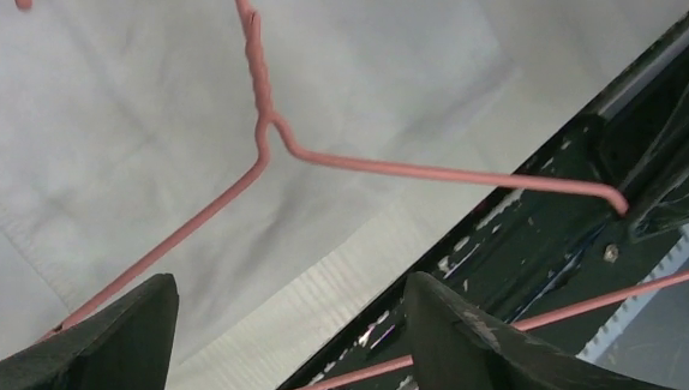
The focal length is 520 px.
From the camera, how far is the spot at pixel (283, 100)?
27.7 cm
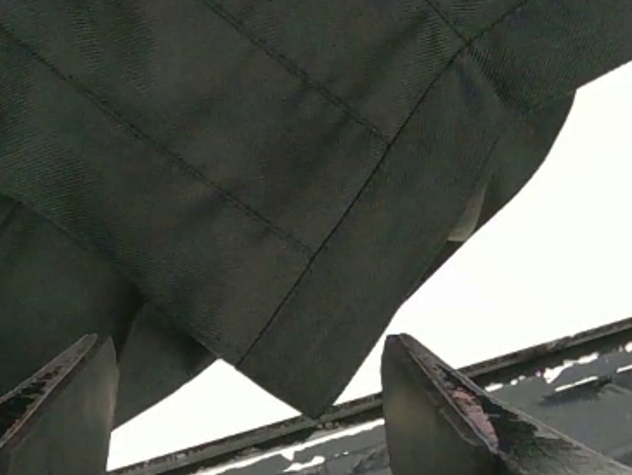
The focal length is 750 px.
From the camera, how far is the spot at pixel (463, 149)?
24.1 cm
